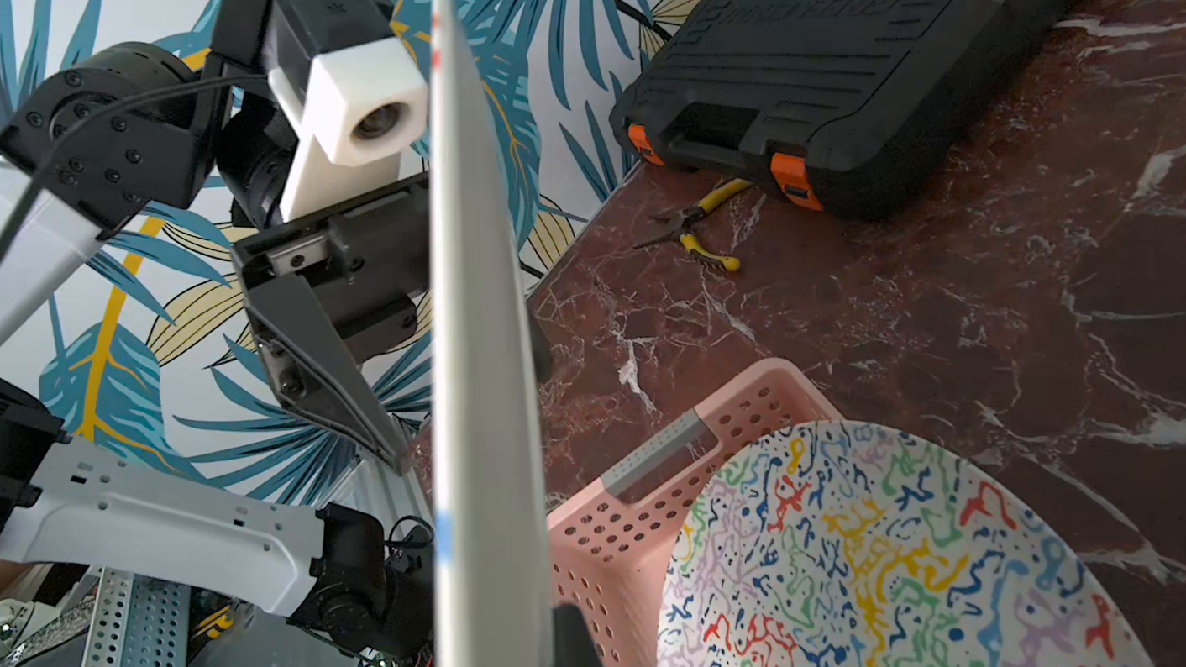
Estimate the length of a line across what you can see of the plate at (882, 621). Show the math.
True span: about 23.6 cm
Edges: (659, 621), (1124, 621)
Apparent span = 1124 - 659 = 465 px
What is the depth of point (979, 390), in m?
0.351
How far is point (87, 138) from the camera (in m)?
0.248
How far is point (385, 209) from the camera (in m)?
0.242
